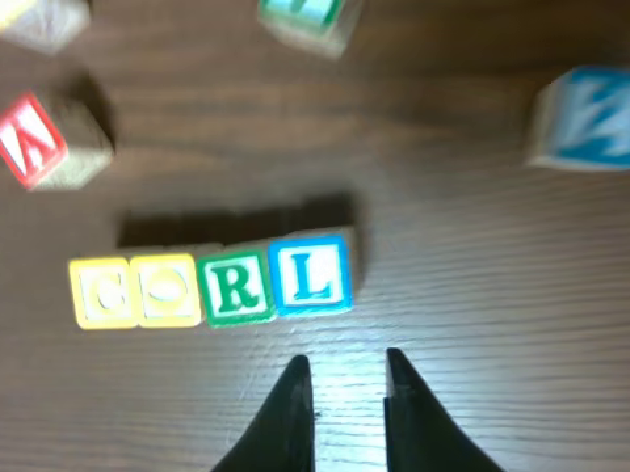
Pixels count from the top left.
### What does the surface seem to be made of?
It seems to be made of dark wood.

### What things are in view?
Letter blocks, a dark tabletop, gripper fingers

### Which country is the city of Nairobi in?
Nairobi is in Kenya.

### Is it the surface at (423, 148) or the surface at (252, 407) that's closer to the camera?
The surface at (423, 148)

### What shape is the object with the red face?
A cube

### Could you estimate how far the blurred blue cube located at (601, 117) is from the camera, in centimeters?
13.4 centimetres

